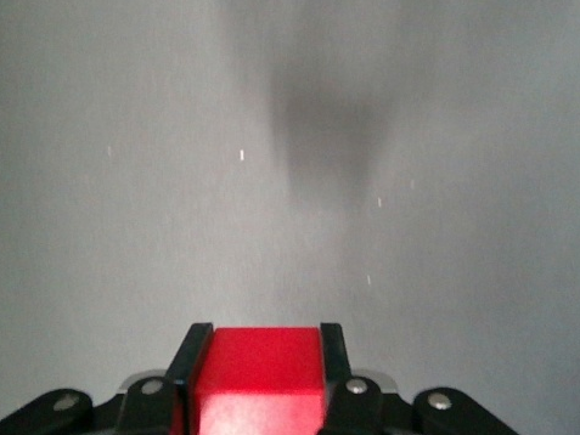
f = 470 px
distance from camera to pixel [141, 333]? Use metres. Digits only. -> 0.273
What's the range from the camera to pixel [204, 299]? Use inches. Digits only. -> 10.3
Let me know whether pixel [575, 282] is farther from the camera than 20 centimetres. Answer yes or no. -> Yes
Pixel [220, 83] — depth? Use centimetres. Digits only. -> 20.8
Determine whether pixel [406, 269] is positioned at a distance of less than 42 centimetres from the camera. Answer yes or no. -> Yes
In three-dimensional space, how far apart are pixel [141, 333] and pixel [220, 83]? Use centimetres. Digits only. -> 15.3
